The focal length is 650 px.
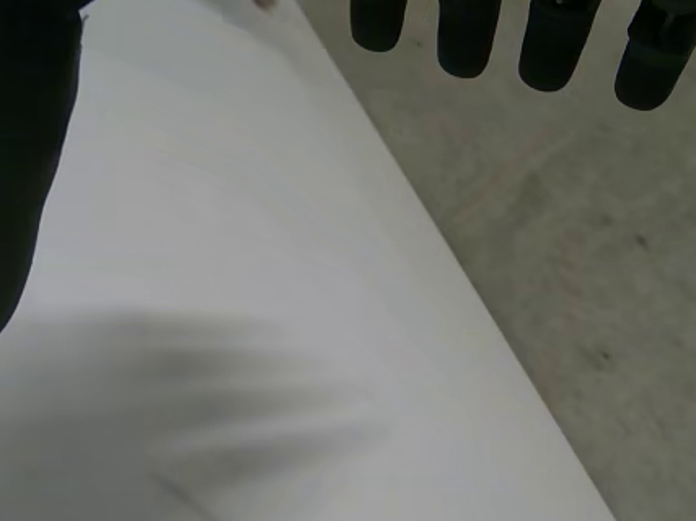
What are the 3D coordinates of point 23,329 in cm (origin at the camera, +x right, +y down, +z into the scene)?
(-10.7, 2.3, 21.0)

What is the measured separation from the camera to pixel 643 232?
24.84 inches

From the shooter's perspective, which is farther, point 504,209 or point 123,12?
point 504,209

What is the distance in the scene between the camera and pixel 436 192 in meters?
0.752

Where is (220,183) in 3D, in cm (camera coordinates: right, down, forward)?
(-7.4, -4.5, 38.0)

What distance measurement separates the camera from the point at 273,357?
31.0 cm

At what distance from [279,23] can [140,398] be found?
605 mm

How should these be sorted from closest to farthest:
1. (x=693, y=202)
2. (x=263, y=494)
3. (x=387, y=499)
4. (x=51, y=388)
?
(x=51, y=388), (x=263, y=494), (x=387, y=499), (x=693, y=202)

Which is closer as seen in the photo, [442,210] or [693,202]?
[693,202]

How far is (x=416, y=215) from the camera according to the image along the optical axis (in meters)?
0.702

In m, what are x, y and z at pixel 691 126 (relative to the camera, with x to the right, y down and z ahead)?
(0.329, -0.128, 0.621)

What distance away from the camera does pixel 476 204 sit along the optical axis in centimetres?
72.5

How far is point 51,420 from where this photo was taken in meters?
0.196

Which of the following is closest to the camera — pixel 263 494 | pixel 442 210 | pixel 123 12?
pixel 263 494

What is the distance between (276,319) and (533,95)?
1.602 ft

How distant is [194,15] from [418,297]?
29.2 cm

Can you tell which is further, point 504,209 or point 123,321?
point 504,209

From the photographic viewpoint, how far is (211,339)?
0.282 m

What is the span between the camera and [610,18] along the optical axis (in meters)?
0.674

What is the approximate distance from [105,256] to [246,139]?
0.687ft

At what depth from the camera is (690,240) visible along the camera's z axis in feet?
1.993

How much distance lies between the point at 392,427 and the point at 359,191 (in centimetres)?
27.7

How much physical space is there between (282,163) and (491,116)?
33.8 centimetres
